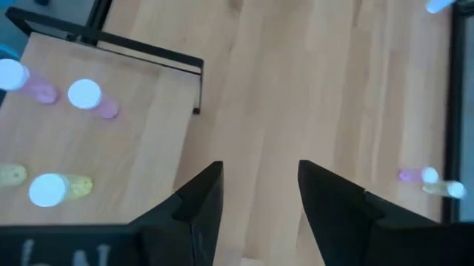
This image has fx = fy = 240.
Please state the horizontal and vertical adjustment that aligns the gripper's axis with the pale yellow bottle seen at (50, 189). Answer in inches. 6.4 in left / 2.3 in down.
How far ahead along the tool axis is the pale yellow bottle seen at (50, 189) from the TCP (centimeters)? 6.7 cm.
